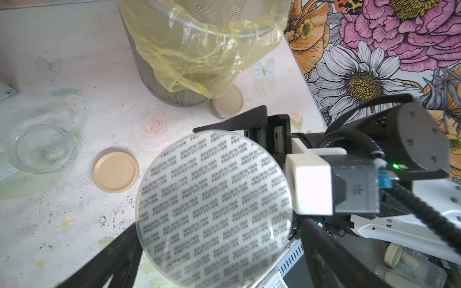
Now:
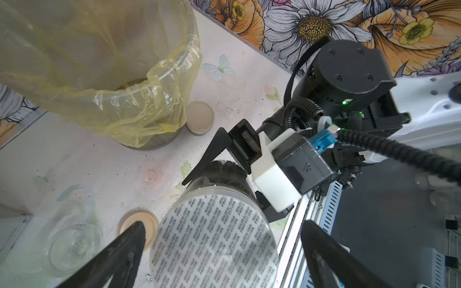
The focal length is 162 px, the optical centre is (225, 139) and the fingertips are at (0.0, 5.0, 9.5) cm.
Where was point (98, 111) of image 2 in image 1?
[166, 26]
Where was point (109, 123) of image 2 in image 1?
[165, 46]
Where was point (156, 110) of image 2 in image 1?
[216, 64]
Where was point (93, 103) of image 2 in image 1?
[165, 14]
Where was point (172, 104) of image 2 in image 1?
[237, 68]
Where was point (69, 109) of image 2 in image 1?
[134, 4]
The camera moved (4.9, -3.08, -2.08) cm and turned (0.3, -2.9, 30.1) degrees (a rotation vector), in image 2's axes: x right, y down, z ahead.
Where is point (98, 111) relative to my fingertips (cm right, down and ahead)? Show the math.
In image 1: (166, 26)
Lens distortion: small, but non-square pixels can throw off triangulation
Estimated depth: about 18.7 cm
Right of the camera = (x - centre x) * depth / focal length = (98 - 225) * 18.7 / 162 = -14.7 cm
Down from the camera = (y - centre y) * depth / focal length = (111 - 139) * 18.7 / 162 = -3.2 cm
Offset = (right, down, depth) - fingertips = (-14.7, -3.2, 18.7) - (0.0, 5.0, 9.5) = (-14.7, -8.2, 9.2) cm
Between the fingers? no
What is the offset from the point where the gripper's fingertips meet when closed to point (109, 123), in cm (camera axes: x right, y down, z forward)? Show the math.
In image 1: (165, 46)
Lens distortion: small, but non-square pixels can throw off triangulation
Estimated depth: about 20.0 cm
Right of the camera: about -14.4 cm
Down from the camera: about -1.8 cm
Offset = (right, down, depth) - fingertips = (-14.4, -1.8, 20.0) - (0.0, 5.0, 9.5) = (-14.4, -6.8, 10.5) cm
Between the fingers? no
